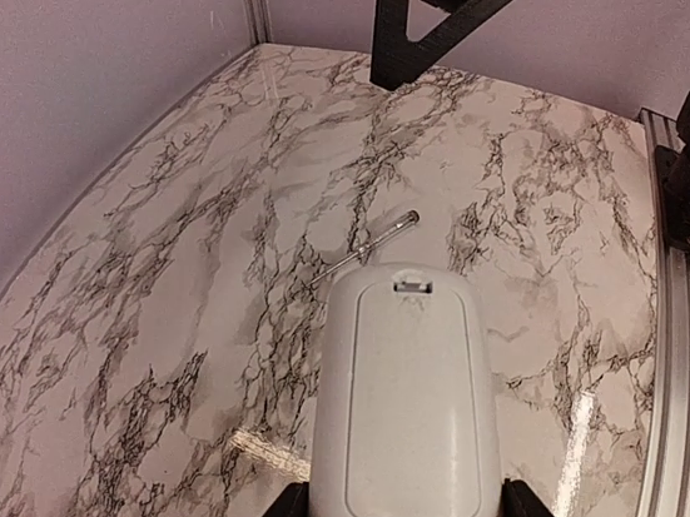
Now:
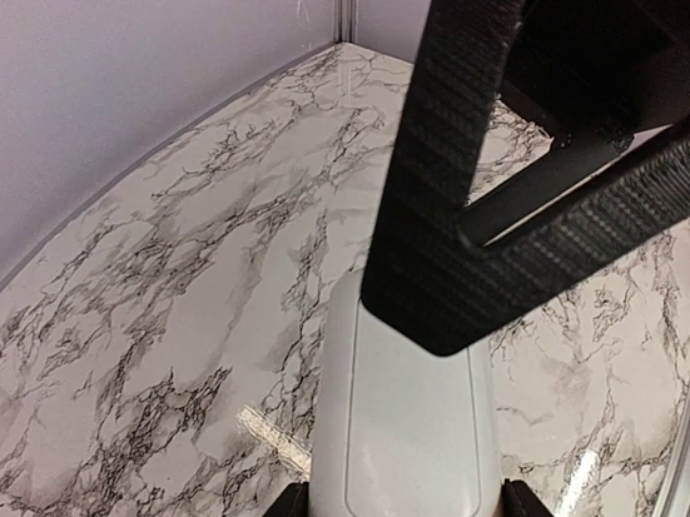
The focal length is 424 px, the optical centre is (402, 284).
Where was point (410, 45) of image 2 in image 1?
[325, 32]
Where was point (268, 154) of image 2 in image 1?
[207, 154]
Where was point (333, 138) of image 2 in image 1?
[266, 127]
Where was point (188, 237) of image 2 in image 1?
[145, 243]
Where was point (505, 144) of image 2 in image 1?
[430, 100]
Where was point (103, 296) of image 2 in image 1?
[73, 316]
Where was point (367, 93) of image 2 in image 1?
[291, 82]
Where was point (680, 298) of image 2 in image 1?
[629, 203]
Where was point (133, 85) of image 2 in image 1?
[68, 117]
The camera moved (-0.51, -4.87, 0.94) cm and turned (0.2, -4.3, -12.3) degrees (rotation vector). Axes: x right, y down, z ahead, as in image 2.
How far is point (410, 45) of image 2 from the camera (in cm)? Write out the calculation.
In image 1: (325, 32)
Lens distortion: too large to triangulate
Depth by eye ~ 68.3 cm
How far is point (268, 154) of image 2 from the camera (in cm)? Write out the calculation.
In image 1: (207, 154)
Lens distortion: too large to triangulate
Depth by eye ~ 49.9 cm
